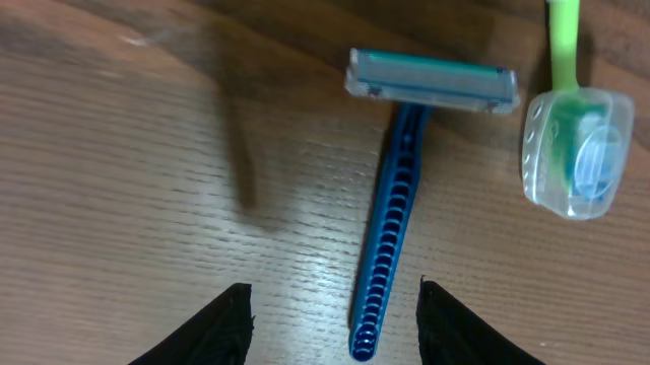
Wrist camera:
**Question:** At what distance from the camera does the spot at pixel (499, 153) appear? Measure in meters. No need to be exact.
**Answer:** 0.11

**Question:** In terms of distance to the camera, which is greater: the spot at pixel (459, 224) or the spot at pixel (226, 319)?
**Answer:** spot at pixel (459, 224)

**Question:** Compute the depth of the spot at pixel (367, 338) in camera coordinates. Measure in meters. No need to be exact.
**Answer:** 0.13

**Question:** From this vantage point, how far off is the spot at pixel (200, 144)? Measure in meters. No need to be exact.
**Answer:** 0.10

